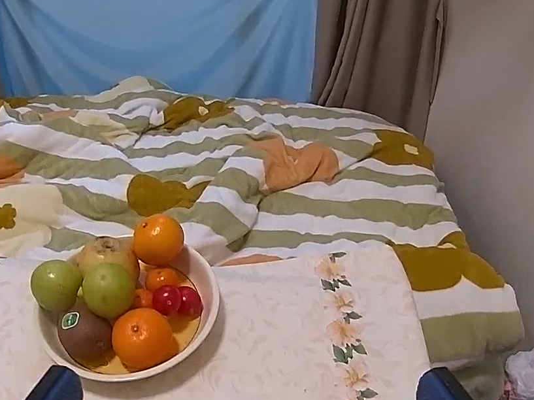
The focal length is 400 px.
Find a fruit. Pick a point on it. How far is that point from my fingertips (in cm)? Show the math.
Where the fingertips would meet: pixel (250, 368), depth ≈ 12.9 cm
Fruit: pixel (108, 292), depth ≈ 36.0 cm
Ahead = object depth - fingertip depth = 36.0 - 12.9 = 23.1 cm
Right of the fingertips ≈ -13.1 cm
Down from the fingertips ≈ -0.4 cm
Distance = sqrt(ahead^2 + right^2 + down^2) = sqrt(23.1^2 + (-13.1)^2 + (-0.4)^2) = 26.6 cm
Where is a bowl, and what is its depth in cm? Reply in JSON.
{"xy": [203, 328], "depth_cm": 38.7}
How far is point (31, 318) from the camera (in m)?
0.419
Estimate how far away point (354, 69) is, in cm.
132.4
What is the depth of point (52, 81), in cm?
146.1
